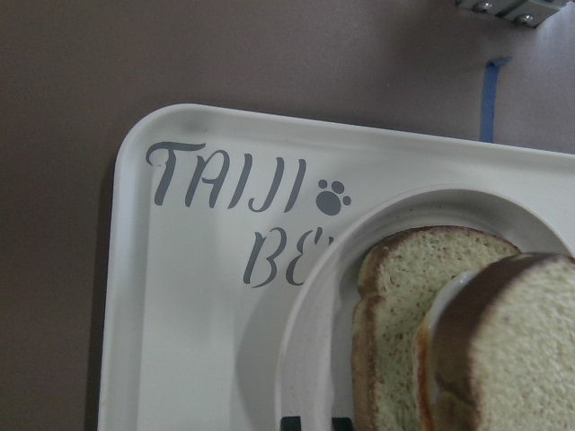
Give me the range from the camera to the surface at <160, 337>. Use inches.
About 7.7 inches
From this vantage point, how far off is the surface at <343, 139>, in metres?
About 0.231 metres
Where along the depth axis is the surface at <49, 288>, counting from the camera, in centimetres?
About 18.6 centimetres
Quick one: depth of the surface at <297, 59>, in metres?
About 0.229 metres
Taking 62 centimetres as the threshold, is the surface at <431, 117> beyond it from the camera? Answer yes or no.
No
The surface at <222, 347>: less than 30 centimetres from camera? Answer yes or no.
Yes
